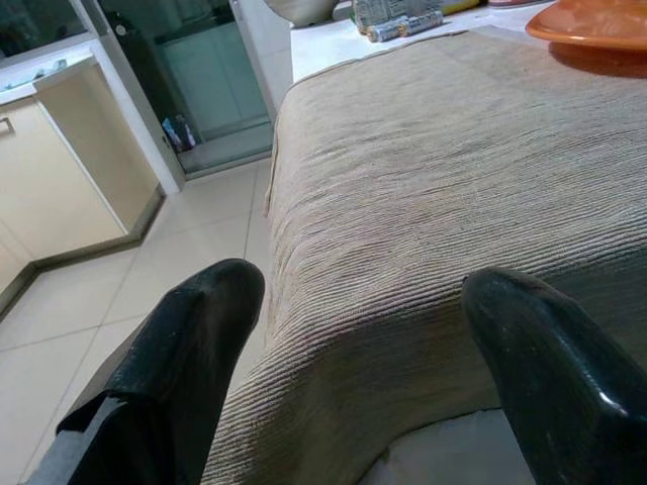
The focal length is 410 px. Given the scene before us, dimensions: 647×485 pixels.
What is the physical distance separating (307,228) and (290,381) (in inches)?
2.58

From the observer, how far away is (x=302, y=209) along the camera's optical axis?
185 mm

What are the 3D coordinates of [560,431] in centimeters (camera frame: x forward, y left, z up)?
(6.6, -3.8, -3.1)

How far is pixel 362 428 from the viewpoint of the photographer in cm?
14.9

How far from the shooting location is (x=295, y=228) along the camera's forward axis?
17.6 cm

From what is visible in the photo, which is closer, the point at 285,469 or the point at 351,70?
the point at 285,469

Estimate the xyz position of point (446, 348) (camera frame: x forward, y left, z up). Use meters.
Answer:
(0.130, -0.038, -0.034)

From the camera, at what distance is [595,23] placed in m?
0.27

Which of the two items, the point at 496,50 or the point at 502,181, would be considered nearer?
the point at 502,181

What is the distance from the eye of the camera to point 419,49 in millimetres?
364

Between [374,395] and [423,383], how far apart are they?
0.02m

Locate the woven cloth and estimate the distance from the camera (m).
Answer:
(426, 203), 0.160 m

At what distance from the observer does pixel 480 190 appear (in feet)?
0.52

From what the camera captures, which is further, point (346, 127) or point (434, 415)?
point (346, 127)

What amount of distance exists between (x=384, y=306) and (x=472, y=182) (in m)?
0.07

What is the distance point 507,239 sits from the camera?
0.13 metres

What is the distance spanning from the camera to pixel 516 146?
178 millimetres

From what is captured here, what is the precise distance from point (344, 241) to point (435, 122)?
109 millimetres
